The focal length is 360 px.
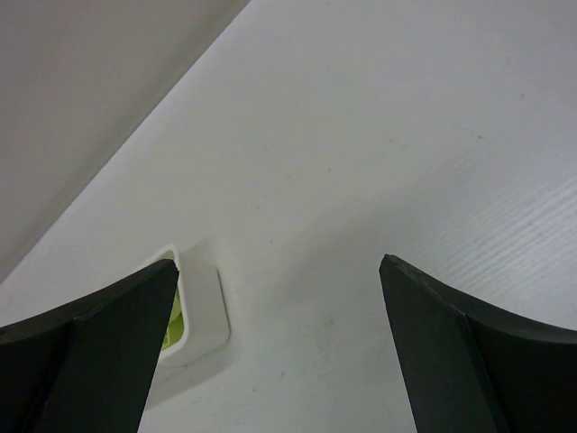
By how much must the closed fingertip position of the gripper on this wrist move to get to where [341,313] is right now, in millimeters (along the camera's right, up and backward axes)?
(45, -55, -130)

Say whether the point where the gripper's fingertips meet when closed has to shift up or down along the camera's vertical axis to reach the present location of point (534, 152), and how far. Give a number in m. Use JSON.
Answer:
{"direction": "up", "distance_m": 0.064}

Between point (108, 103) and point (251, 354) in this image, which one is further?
point (108, 103)

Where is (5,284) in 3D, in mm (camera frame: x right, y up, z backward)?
(-581, -134, -719)

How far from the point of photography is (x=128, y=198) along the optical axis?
530 mm

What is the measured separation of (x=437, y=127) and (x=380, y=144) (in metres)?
0.047

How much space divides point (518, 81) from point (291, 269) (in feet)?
0.746

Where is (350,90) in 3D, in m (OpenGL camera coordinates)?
(0.058, 0.124, -0.342)

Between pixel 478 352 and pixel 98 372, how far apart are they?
0.294 ft

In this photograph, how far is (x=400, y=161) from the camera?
0.948ft

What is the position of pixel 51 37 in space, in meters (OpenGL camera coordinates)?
(-0.318, 0.242, -0.470)

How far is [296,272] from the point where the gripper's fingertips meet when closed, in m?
0.169

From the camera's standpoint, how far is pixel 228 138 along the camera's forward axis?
1.412ft

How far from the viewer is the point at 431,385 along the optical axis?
97mm

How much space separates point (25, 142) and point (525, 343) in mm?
705

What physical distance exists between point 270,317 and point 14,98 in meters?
0.503

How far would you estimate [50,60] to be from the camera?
492 millimetres

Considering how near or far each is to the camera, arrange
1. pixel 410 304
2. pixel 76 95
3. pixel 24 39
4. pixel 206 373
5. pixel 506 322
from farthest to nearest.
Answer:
1. pixel 76 95
2. pixel 24 39
3. pixel 206 373
4. pixel 410 304
5. pixel 506 322

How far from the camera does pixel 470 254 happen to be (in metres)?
0.238

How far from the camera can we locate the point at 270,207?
0.357 metres

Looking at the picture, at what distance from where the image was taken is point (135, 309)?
110 mm

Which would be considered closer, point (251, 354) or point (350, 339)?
point (350, 339)

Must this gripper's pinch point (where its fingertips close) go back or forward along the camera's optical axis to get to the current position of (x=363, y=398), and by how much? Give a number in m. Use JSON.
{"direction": "forward", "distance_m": 0.101}

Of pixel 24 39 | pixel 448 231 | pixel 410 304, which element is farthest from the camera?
pixel 24 39

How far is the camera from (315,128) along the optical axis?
0.354 metres

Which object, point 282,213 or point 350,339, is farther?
point 282,213

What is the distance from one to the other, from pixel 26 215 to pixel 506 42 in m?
0.795
